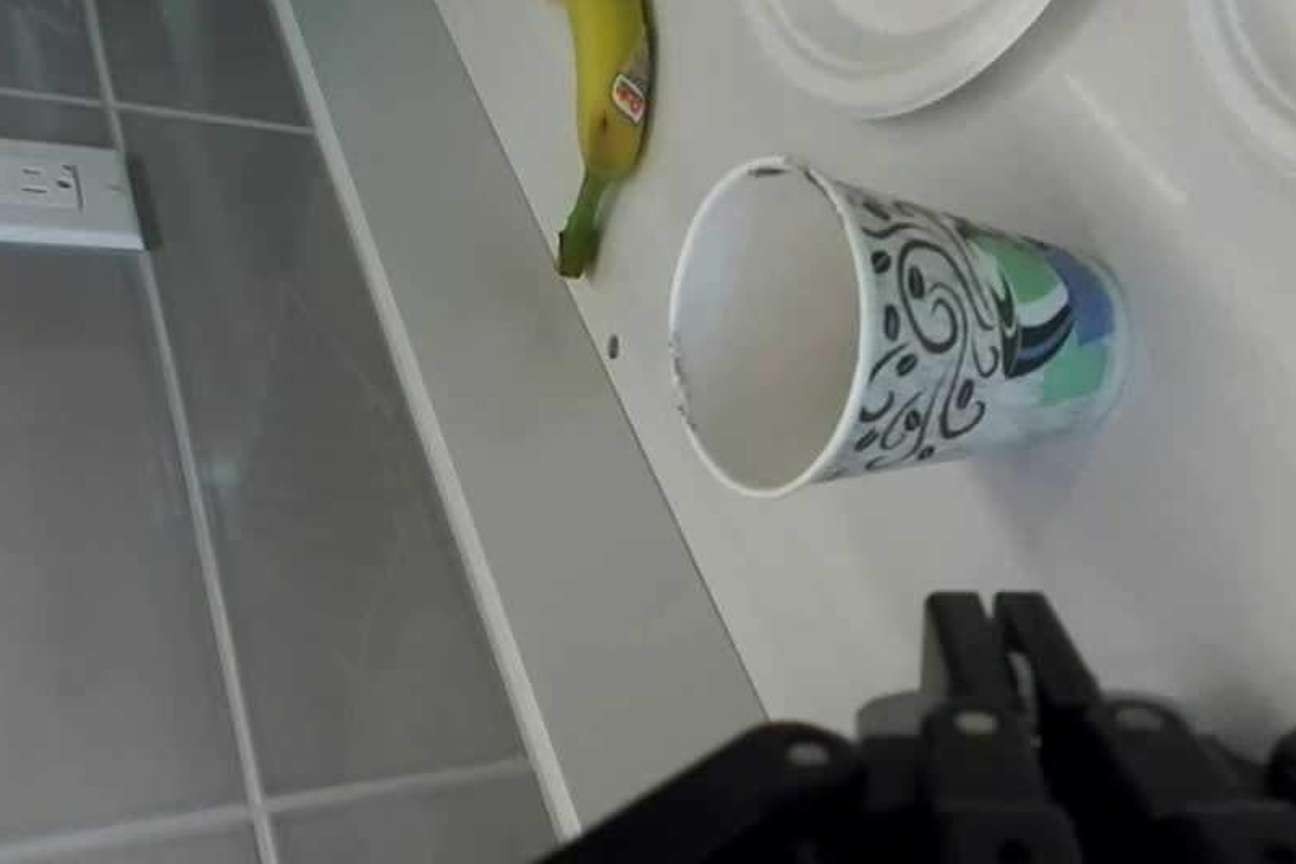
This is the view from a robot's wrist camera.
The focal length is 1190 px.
Q: Consider the paper cup at (898, 337). Is the banana at (604, 46) to its right or its left in the image?
A: left
Q: Which way, closer to the camera or farther from it, must the paper cup at (898, 337) be carried to arrive at the banana at (604, 46)?
A: farther
Q: Tell me if the banana at (604, 46) is up or down from the paper cup at (898, 337) in this photo.
A: up
Q: The gripper's maximum opening is 0.1 m. Is the paper cup at (898, 337) too wide to go between the fingers? (Y/N)
A: N
